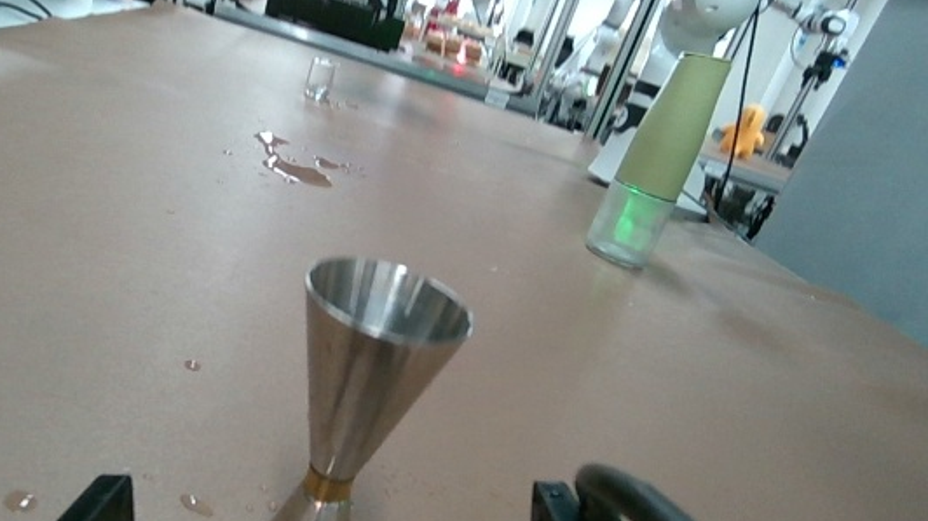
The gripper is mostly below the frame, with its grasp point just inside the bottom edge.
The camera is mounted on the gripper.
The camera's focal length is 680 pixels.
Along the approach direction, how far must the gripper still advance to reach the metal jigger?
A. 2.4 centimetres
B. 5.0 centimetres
A
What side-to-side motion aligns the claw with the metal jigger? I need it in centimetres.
Right 0.4 centimetres.
